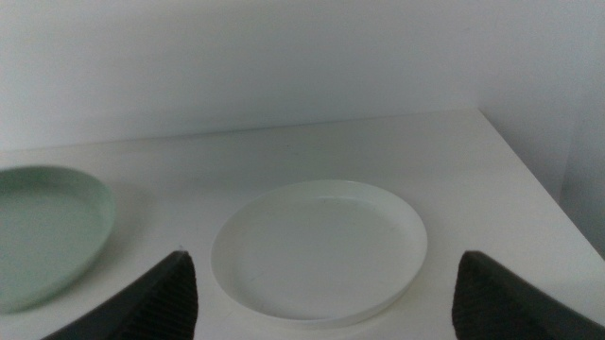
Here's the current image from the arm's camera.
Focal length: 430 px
(1) How about the white bowl at x=321, y=246, does it exceed 10 cm across?
Options: Yes | No
Solution: Yes
(2) Which is closer to where the photo was taken from, the white bowl at x=321, y=246 or the green bowl at x=43, y=227?
Options: the green bowl | the white bowl
Solution: the white bowl
